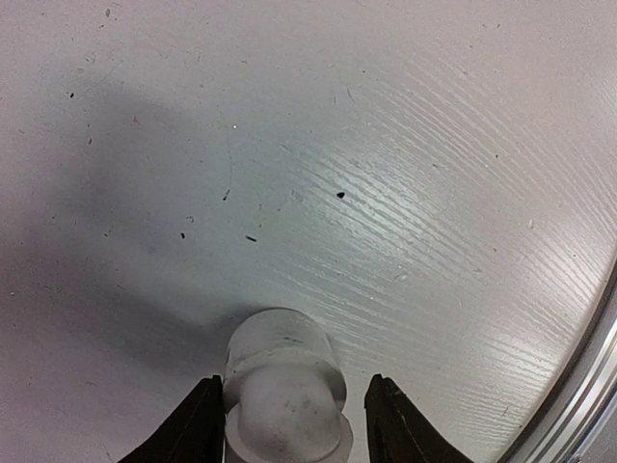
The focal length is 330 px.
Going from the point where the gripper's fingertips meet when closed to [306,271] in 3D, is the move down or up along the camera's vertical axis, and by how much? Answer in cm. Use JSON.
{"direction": "up", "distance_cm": 3.6}

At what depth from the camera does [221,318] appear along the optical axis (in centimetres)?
11.0

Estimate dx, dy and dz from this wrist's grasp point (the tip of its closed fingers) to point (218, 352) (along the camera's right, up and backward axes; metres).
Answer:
(-0.030, 0.006, -0.017)

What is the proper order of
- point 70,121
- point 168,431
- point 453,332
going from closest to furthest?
point 168,431, point 70,121, point 453,332

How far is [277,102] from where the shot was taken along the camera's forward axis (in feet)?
0.34

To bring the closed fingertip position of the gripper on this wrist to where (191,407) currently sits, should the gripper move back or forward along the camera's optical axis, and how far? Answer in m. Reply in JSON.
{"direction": "back", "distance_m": 0.021}

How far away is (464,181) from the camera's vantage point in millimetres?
115

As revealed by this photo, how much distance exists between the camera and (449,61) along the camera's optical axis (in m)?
0.11

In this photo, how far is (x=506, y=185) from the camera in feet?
0.39

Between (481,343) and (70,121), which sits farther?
(481,343)

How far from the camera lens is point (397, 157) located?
0.11m

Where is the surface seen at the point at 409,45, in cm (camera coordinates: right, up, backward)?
(4.1, 6.7, -10.5)

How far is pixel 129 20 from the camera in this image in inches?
3.58

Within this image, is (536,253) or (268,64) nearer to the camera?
(268,64)

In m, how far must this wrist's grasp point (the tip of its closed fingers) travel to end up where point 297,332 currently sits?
0.02

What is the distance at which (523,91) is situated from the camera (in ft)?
0.37

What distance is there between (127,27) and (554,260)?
0.21 m

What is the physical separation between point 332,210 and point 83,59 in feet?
0.35

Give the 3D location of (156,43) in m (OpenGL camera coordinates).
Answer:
(-0.050, 0.063, -0.094)

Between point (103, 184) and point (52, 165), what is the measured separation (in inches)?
0.94

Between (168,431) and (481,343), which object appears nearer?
(168,431)

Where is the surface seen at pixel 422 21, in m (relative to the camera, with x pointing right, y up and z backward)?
(0.048, 0.079, -0.105)

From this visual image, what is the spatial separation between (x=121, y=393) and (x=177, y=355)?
0.112 ft

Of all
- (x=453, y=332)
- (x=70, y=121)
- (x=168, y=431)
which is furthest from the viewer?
(x=453, y=332)

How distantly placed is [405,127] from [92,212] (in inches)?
4.50

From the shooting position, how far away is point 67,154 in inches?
3.72

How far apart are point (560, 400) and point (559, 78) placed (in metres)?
0.19
